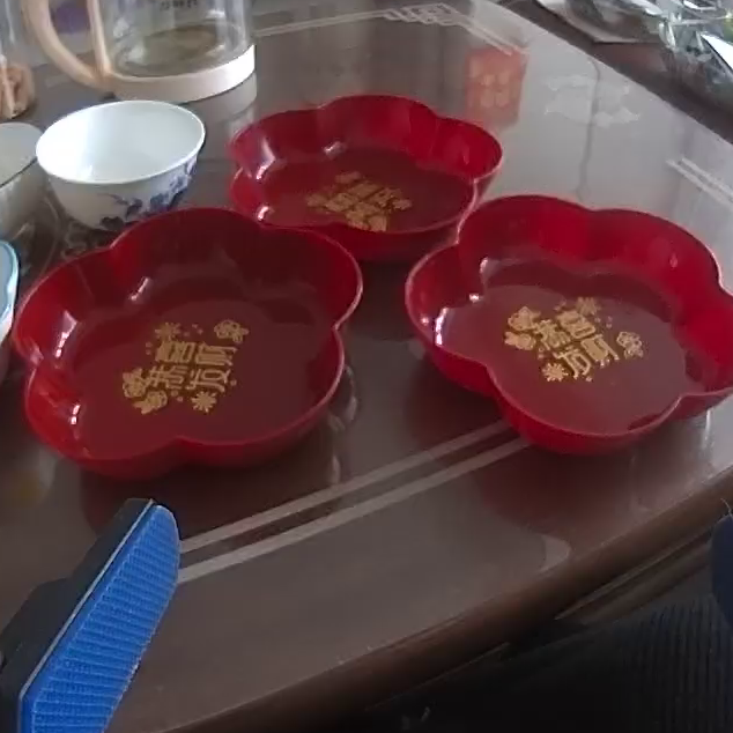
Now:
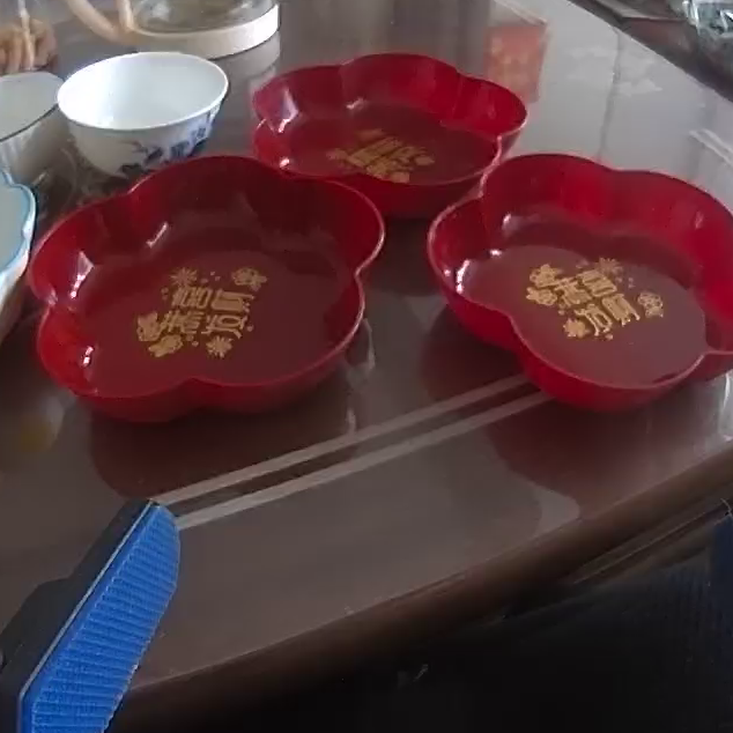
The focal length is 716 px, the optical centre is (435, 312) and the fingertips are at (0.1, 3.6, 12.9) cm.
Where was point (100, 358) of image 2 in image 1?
[87, 416]
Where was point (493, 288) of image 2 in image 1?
[471, 335]
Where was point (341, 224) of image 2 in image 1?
[320, 275]
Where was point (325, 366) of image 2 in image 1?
[309, 421]
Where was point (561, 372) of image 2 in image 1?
[539, 422]
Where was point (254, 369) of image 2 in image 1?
[239, 426]
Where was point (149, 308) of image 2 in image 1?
[134, 363]
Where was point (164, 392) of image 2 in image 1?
[151, 452]
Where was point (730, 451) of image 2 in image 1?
[713, 487]
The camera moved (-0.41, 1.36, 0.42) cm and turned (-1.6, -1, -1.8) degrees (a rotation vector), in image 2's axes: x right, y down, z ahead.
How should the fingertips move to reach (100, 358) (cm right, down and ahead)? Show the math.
In image 1: (87, 416)
Lens distortion: too large to triangulate
Depth ≈ 32.0 cm
Right of the camera ≈ -16.3 cm
Down from the camera ≈ 2.3 cm
From the fingertips = (right, down, depth) - fingertips = (-16.3, 2.3, 32.0) - (0.1, 3.6, 12.9) = (-16.4, -1.3, 19.1) cm
Would the fingertips close on that exact spot? no
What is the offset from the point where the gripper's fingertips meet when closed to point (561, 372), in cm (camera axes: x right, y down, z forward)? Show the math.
In image 1: (539, 422)
Lens distortion: small
Corrected for the turn = (539, 422) rotated by (1.6, 1, 1.8) degrees = (548, 405)
Disparity in y = 405 - 372 = 33 px
Pixels from centre = 405 - 312 = 93 px
Depth = (focal length * move down - pixels from centre * move ahead) / disparity = (716 * 1.36 - 93 * 0.42) / 33 = (973.76 - 39.06) / 33 = 934.7 / 33 = 28.3 cm
Right of the camera = (x - centre x) * depth / focal length = (561 - 435) * 28.3 / 716 = 5.0 cm
Down from the camera = (y - centre y) * depth / focal length = (372 - 312) * 28.3 / 716 = 2.4 cm
From the fingertips = (right, down, depth) - fingertips = (5.0, 2.4, 28.3) - (0.1, 3.6, 12.9) = (4.9, -1.2, 15.4) cm
Would the fingertips close on that exact spot? no
